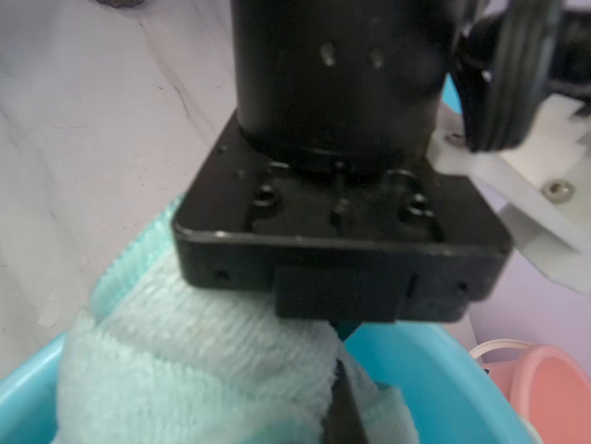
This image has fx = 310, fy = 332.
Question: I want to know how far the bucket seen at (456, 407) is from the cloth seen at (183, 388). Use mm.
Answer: I'd say 133 mm.

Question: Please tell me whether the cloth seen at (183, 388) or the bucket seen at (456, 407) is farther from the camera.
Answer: The bucket is deeper.

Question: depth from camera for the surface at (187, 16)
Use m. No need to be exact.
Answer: 0.48 m.

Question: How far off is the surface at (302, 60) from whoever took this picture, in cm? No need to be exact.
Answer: The depth is 6 cm.

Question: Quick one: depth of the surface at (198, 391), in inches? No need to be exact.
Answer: 3 in, roughly.

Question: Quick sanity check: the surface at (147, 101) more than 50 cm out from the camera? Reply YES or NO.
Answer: NO

